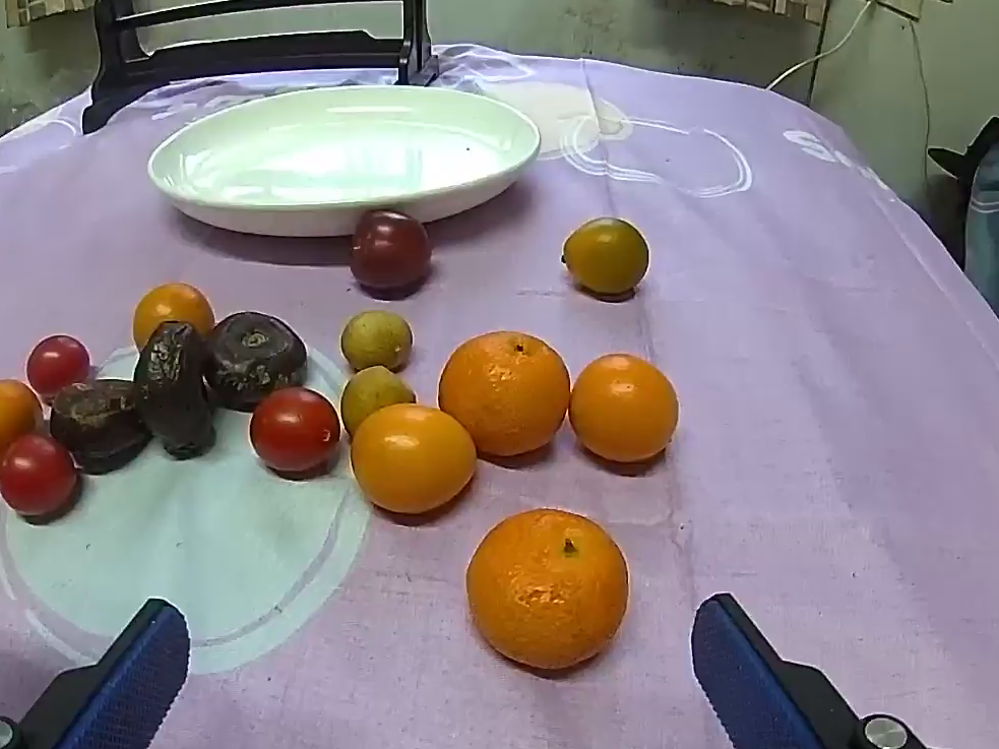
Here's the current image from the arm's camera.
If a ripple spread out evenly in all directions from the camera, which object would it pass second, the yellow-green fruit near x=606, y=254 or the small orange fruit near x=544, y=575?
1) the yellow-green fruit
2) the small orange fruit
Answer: 1
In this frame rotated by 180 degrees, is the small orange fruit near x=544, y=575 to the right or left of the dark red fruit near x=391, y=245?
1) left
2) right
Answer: 1
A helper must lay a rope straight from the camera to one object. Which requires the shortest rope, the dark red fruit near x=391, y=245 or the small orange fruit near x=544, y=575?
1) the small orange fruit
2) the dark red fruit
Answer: 1
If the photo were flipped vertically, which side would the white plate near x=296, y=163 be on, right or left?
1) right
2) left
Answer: 2
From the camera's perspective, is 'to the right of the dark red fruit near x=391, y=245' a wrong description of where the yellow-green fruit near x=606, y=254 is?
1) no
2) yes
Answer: 1
